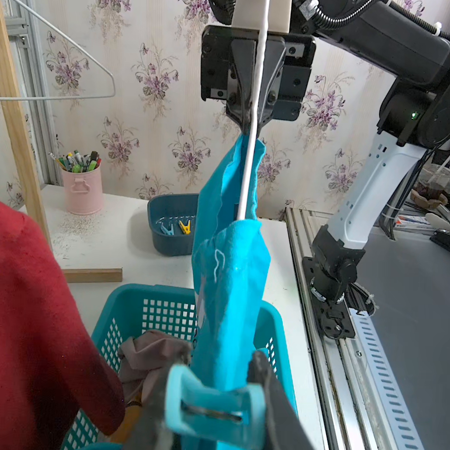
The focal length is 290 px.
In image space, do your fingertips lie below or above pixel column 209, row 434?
above

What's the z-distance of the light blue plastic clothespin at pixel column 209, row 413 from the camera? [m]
about 0.072m

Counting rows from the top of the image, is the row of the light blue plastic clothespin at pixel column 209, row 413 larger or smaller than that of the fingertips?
larger

